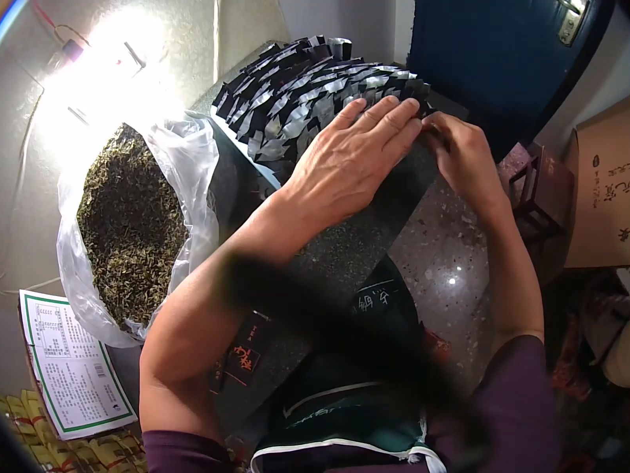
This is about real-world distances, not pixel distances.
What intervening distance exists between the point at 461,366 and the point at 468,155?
3.568 feet

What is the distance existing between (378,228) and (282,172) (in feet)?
0.564

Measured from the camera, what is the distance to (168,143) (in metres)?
0.234

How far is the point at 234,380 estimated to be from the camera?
331 mm

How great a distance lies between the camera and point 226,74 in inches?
20.95

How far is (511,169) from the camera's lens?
3.370 ft

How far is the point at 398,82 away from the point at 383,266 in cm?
34.5

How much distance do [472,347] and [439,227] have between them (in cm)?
61.0

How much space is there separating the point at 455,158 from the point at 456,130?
0.031 metres

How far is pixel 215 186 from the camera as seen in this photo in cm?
31.2

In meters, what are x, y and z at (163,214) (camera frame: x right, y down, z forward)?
(-0.246, -0.033, 0.335)

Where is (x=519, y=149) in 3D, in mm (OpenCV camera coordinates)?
(1248, -516, 1006)

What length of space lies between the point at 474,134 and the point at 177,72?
2.053ft

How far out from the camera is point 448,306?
0.951 metres

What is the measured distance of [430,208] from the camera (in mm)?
1039

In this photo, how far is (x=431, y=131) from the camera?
0.245 metres

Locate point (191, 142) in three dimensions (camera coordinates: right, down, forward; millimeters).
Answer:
(-148, -110, 245)

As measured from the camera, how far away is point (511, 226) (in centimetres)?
21.3
